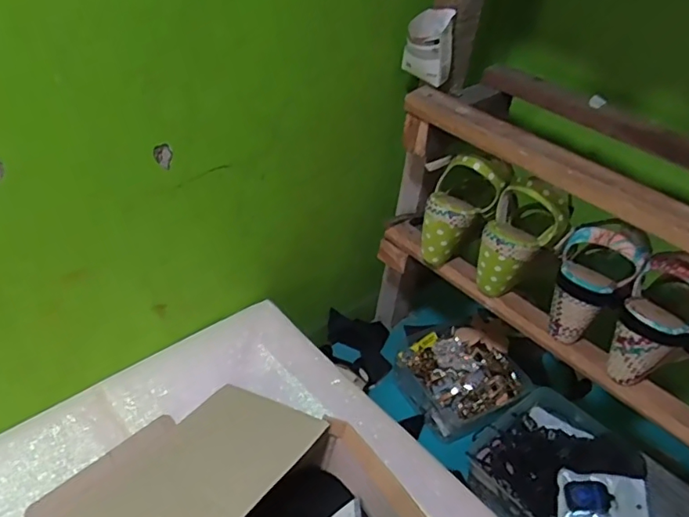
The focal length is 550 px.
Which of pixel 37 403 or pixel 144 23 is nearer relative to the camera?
pixel 144 23

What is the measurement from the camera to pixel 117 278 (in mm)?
594

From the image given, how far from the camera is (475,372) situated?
0.81 meters

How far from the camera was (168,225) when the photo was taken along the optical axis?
60.5cm

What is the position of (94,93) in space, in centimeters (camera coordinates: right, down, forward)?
(-21.3, -14.0, 46.5)

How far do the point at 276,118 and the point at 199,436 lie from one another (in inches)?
14.28

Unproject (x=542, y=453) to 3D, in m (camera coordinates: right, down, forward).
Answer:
(0.262, 0.257, 0.735)

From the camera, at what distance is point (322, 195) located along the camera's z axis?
0.78m

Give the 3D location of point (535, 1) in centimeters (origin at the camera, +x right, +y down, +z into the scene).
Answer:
(28.1, -37.8, 81.5)

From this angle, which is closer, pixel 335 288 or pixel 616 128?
pixel 616 128

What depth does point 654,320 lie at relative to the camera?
0.53 metres

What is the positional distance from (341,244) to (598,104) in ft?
1.32

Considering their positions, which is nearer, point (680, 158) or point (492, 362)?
point (680, 158)

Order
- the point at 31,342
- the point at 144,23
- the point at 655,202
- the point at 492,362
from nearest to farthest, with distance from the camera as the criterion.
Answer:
the point at 144,23, the point at 655,202, the point at 31,342, the point at 492,362

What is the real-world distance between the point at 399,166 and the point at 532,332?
31.3 cm

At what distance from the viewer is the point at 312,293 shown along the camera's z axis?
88.0 centimetres

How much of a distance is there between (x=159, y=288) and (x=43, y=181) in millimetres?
201

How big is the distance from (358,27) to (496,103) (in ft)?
0.79

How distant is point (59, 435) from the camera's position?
0.59 meters

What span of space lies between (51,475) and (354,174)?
1.715 ft

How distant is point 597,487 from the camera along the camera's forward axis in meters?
0.67

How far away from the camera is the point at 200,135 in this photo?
0.57m

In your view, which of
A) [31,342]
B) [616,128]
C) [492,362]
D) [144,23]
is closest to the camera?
[144,23]
